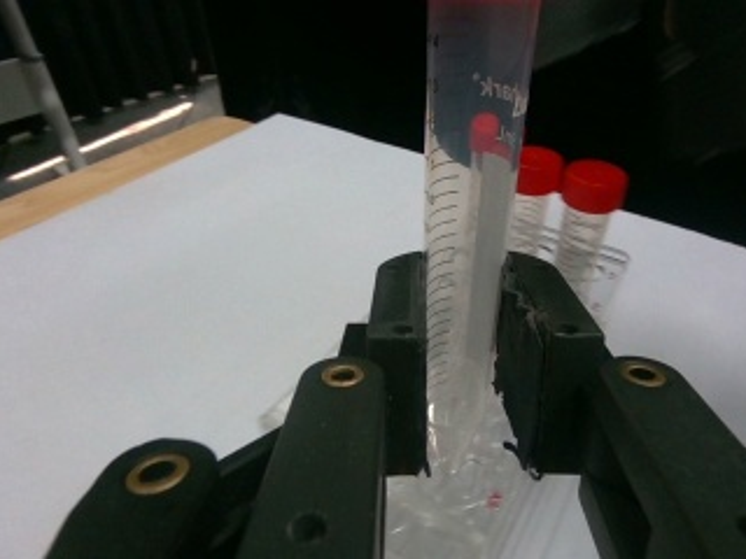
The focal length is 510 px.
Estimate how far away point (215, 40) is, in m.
1.304
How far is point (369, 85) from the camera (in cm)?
112.6
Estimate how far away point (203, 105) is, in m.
2.161
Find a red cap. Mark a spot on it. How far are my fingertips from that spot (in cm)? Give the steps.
Where the fingertips would meet: pixel (458, 314), depth ≈ 11.4 cm
Red cap: pixel (595, 180), depth ≈ 17.3 cm
Ahead = object depth - fingertip depth = 17.3 - 11.4 = 5.9 cm
Right of the fingertips ≈ 5.2 cm
Down from the fingertips ≈ -4.2 cm
Distance = sqrt(ahead^2 + right^2 + down^2) = sqrt(5.9^2 + 5.2^2 + (-4.2)^2) = 8.9 cm
